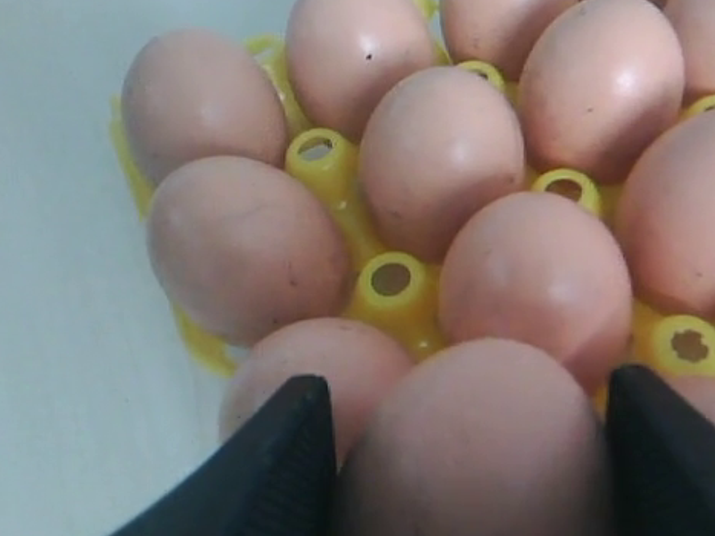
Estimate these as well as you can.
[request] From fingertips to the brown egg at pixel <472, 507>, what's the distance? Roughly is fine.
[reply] 1 inch
